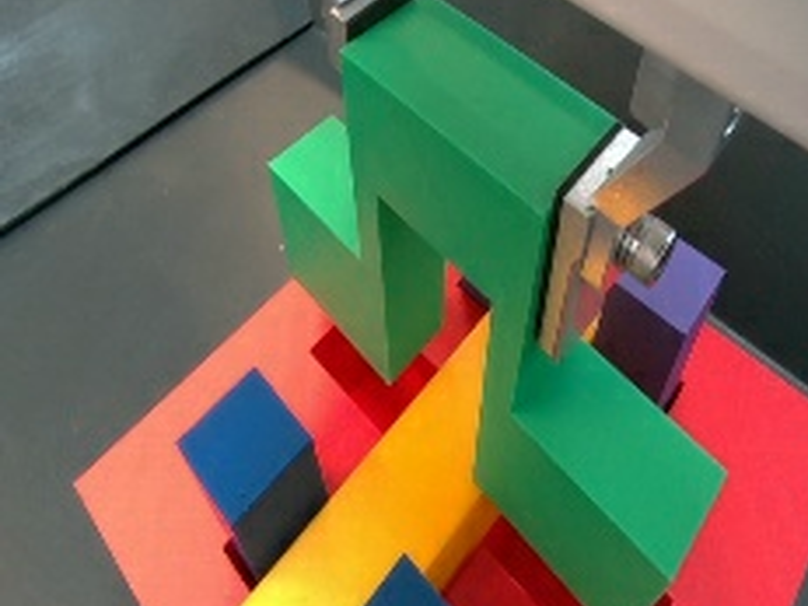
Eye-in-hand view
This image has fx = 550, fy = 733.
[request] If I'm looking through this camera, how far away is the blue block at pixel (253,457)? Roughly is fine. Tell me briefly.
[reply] About 16 centimeters.
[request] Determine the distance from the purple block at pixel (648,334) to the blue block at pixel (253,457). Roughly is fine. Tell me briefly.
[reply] Close to 14 centimeters.
